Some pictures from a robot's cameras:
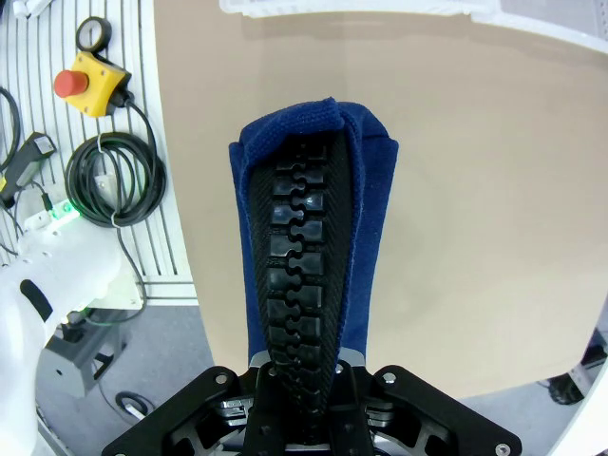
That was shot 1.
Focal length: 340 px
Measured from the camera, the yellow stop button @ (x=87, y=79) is 14.3 inches away.
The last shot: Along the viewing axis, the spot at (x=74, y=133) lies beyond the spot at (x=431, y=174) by 4.8 inches.
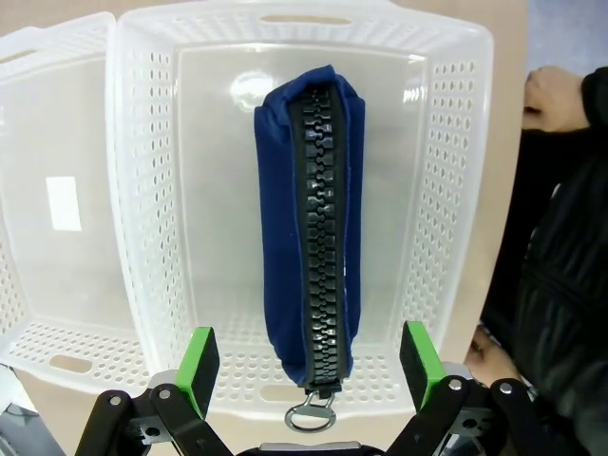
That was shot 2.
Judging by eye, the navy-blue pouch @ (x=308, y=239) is 6.6 inches from the camera.
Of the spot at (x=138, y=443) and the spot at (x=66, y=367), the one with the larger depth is the spot at (x=66, y=367).
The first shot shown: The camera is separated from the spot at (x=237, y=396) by 3.8 inches.
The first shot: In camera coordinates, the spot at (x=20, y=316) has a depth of 11.8 inches.
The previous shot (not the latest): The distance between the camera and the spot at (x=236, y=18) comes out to 10.9 inches.
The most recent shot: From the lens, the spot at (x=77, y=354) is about 10.6 inches away.
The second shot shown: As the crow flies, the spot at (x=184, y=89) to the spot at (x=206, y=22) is 2.7 inches.
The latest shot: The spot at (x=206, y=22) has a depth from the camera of 6.7 inches.
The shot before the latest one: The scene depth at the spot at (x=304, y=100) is 12.1 inches.
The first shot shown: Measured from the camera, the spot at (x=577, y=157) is 12.2 inches away.
